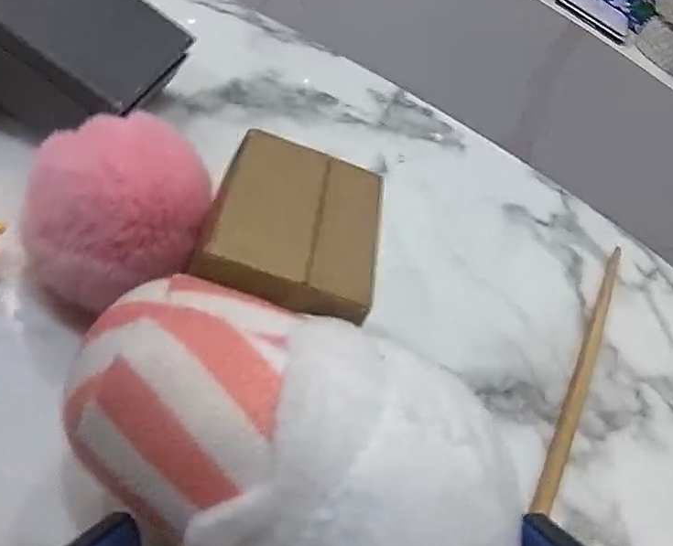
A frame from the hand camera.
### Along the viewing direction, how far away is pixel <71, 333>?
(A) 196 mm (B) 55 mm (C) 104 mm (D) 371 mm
A

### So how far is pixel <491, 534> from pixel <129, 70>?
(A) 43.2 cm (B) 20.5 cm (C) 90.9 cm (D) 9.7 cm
B

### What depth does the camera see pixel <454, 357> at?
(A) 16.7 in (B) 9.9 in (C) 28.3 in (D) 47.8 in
B

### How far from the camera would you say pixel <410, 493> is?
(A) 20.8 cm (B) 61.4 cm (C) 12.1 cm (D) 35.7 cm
C

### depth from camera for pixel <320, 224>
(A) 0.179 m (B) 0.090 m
A

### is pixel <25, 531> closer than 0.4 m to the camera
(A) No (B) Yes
B

